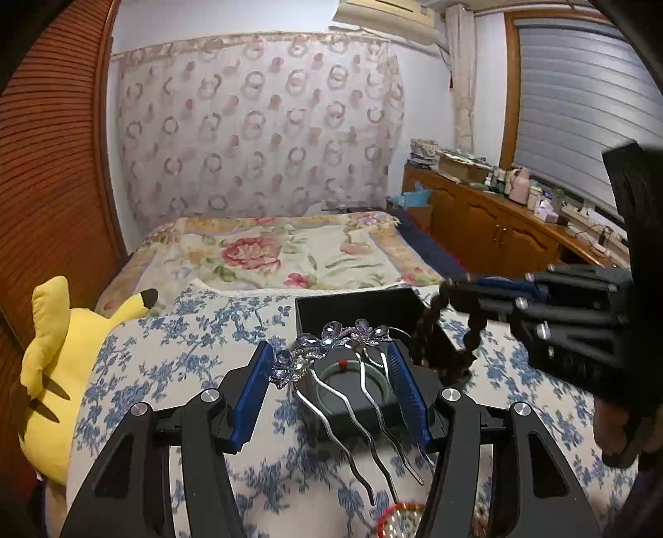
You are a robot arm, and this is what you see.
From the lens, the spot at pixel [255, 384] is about 0.09m away.
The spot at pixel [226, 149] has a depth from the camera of 1.61m.
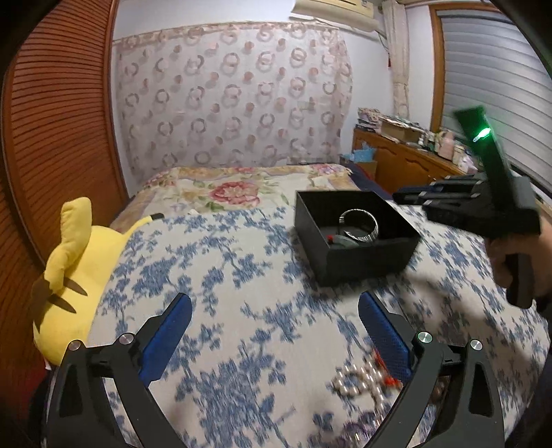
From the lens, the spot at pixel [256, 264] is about 0.26m away.
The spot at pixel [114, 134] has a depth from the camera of 0.84m.
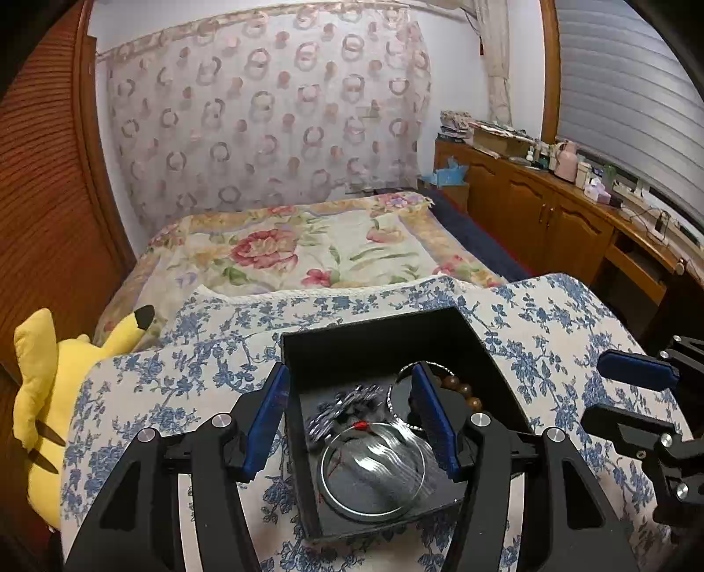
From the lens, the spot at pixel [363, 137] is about 1.70m away.
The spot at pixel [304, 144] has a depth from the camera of 1.64m.
